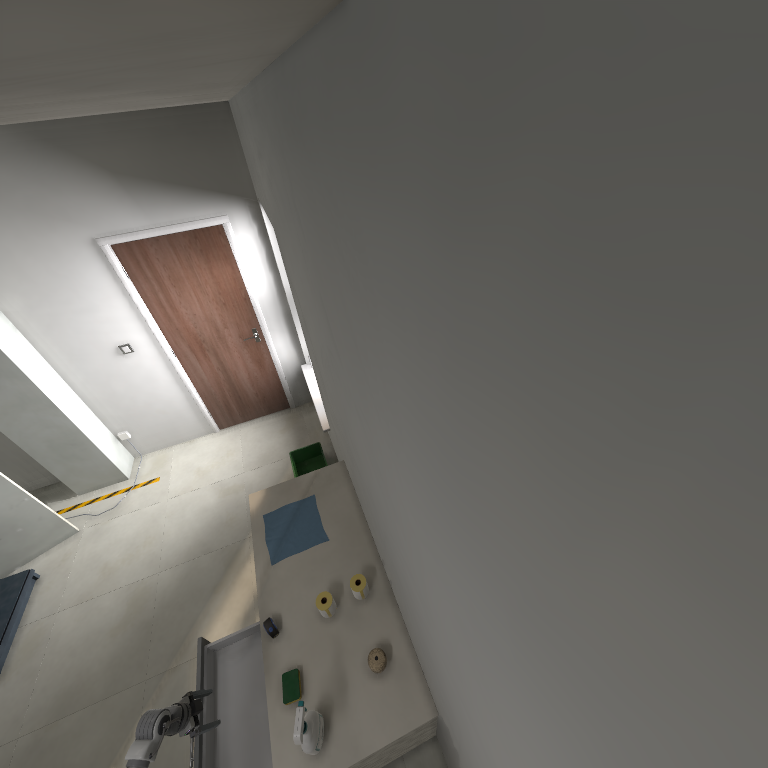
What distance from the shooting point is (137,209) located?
2388mm

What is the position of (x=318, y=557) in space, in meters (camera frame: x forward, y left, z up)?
(1.725, 0.332, -0.878)

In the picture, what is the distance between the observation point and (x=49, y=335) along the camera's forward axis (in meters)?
2.635

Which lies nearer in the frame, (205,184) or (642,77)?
(642,77)

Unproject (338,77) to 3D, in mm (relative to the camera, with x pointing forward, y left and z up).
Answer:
(298, 40, 268)

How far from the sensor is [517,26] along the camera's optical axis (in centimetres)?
12.2

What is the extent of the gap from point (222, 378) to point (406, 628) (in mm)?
2792

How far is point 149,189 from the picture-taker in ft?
7.708

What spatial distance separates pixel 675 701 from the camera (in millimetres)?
148

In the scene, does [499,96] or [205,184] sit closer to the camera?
[499,96]

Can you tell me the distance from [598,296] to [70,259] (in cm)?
335.5

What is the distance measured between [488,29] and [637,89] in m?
0.077

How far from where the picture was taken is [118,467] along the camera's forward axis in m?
3.220

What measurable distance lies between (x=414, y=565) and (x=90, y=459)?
3573 millimetres

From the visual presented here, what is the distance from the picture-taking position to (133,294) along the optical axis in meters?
2.668

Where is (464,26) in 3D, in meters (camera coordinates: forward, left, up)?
(0.145, -0.034, 0.152)

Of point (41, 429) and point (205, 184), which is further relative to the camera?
point (41, 429)

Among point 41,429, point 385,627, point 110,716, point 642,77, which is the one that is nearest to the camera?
point 642,77

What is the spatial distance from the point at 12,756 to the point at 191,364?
262.4 centimetres

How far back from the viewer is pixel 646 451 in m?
0.125

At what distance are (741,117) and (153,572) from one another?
3.501 meters

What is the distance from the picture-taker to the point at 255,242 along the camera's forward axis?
278.1 centimetres

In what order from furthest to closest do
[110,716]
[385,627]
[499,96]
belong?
1. [110,716]
2. [385,627]
3. [499,96]
